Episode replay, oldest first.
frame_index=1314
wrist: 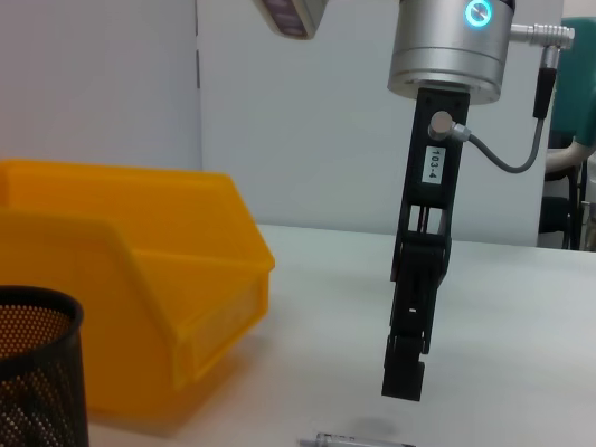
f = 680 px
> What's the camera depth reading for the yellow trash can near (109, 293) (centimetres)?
35.5 centimeters
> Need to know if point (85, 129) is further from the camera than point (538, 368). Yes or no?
yes
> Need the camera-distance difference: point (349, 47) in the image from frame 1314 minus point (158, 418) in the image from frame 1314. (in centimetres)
35.7 centimeters
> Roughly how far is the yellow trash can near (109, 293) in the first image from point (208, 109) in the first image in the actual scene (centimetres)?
48.8 centimeters
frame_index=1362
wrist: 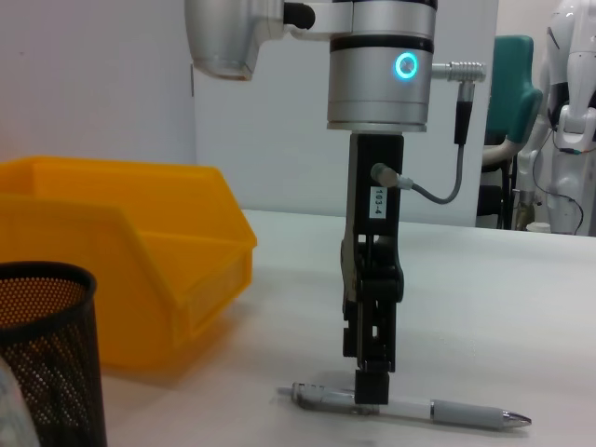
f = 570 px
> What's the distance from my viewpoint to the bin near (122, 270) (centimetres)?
35.3 centimeters
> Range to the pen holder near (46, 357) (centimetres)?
23.7 centimeters
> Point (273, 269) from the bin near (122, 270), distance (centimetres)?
24.5 centimeters
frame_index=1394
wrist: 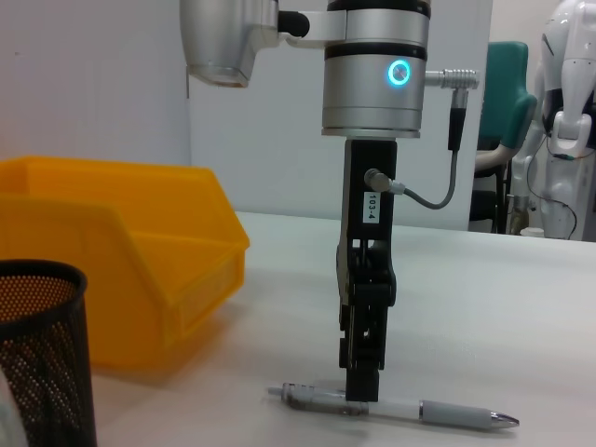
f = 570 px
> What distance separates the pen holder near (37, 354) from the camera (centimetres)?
23.9 centimeters
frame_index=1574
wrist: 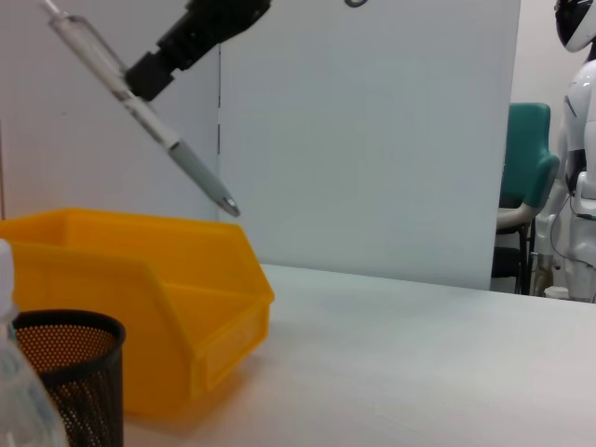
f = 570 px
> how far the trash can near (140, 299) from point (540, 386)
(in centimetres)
33.3 centimeters
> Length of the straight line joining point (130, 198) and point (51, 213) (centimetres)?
13.3 centimeters
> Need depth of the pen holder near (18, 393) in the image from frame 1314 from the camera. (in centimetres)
23.5 centimeters
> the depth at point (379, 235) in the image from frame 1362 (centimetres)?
28.8 centimeters
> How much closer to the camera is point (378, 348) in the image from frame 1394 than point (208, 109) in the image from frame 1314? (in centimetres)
51.0 centimeters
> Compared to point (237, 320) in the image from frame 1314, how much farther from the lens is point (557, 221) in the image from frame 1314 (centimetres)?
185.6 centimeters
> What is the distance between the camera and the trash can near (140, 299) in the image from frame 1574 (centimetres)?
37.1 centimeters
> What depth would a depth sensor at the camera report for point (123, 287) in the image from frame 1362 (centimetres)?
35.7 centimeters
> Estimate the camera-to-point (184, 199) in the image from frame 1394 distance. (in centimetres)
46.8 centimeters
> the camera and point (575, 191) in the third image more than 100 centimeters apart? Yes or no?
yes
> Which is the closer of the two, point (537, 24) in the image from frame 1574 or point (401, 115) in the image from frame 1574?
point (401, 115) in the image from frame 1574
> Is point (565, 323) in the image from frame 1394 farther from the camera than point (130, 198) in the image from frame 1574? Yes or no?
no
